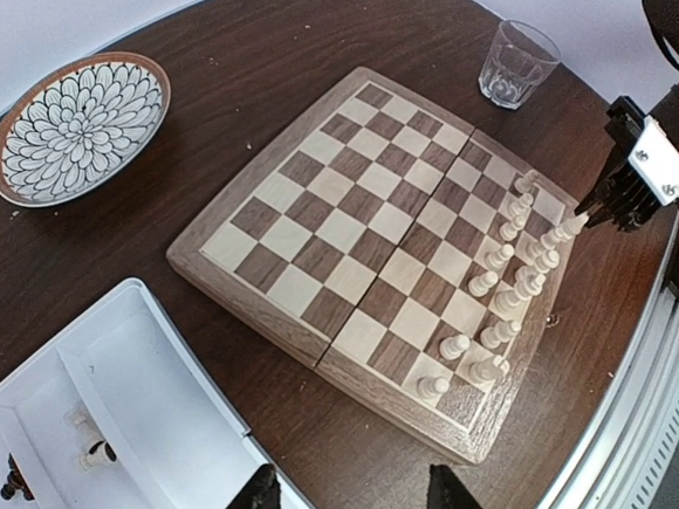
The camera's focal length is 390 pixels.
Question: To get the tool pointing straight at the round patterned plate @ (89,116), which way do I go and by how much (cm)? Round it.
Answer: Left 28 cm, then up 11 cm.

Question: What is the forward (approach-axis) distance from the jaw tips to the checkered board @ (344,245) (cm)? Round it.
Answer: About 22 cm.

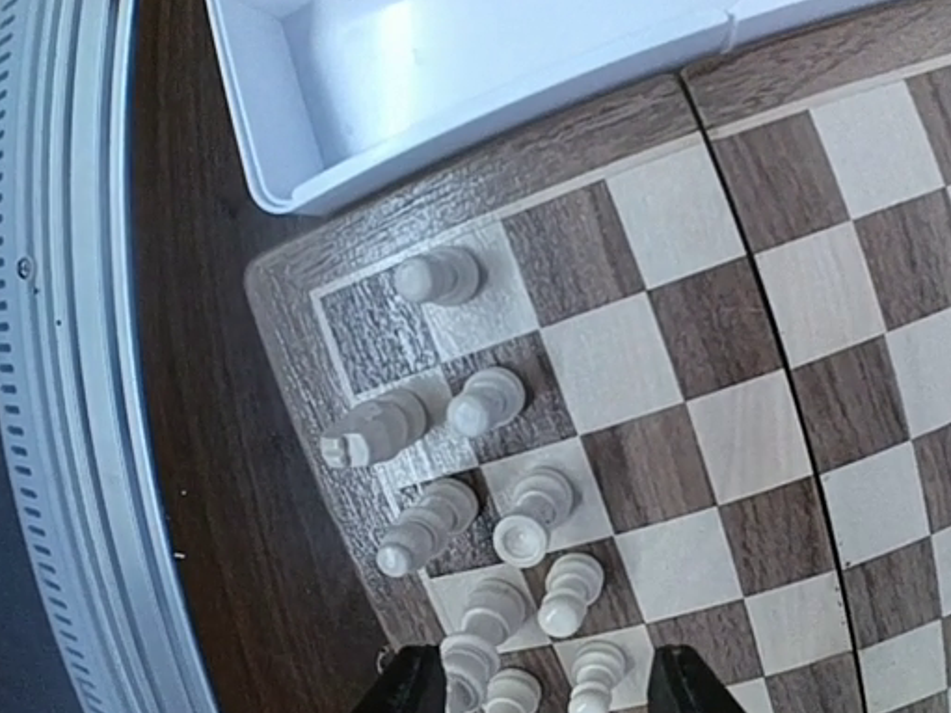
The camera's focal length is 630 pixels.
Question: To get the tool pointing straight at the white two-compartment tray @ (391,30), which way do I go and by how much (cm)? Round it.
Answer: Left 5 cm, then up 11 cm.

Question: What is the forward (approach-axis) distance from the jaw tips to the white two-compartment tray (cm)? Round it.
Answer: About 15 cm.

